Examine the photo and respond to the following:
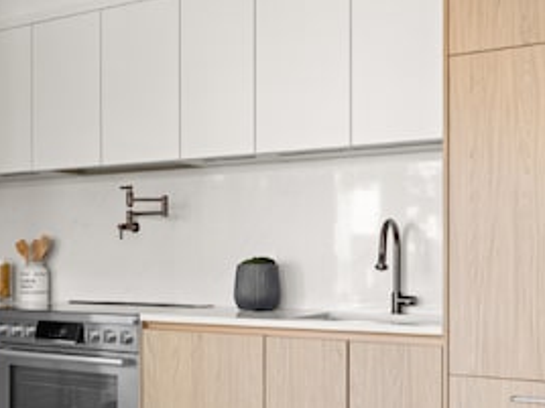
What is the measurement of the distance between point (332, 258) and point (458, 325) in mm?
1008

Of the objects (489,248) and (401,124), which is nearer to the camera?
(489,248)

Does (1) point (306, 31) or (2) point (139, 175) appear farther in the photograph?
(2) point (139, 175)

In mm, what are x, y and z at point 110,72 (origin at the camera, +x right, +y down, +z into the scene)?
(-791, -640, 3706)

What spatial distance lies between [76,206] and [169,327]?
1.31 m

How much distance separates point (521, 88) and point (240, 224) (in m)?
1.60

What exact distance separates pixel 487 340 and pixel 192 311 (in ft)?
4.38

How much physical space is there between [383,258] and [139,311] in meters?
1.08

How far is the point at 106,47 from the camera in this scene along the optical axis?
373cm

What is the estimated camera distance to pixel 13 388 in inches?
137

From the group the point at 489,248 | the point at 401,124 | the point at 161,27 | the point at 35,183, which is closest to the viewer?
the point at 489,248

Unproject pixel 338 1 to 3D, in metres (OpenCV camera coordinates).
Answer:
(0.27, -0.83, 3.20)

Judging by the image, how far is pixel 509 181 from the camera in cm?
247

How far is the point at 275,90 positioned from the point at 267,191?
0.55 m

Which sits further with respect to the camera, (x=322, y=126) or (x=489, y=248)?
(x=322, y=126)

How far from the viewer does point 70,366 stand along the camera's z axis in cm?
331

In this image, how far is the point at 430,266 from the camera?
10.6 ft

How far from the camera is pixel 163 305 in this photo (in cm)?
378

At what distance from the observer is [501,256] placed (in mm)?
2466

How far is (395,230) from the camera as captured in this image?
10.6ft

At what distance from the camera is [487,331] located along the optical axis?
2472 mm

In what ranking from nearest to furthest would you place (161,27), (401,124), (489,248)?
1. (489,248)
2. (401,124)
3. (161,27)

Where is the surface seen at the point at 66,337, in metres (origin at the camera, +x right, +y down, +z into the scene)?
(-0.93, 0.60, 3.33)
